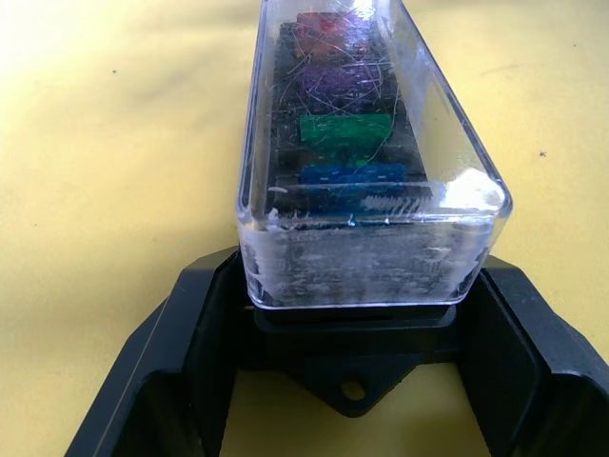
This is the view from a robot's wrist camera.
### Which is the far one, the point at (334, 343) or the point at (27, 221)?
the point at (27, 221)

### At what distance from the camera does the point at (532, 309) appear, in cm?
approx. 6.5 centimeters

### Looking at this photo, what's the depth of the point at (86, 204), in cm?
approx. 12.2 centimeters

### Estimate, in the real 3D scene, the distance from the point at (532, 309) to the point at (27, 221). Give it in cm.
approx. 14.3 centimeters

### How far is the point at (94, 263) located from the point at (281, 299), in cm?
approx. 7.1 centimeters

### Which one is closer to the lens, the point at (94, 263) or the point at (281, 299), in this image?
the point at (281, 299)

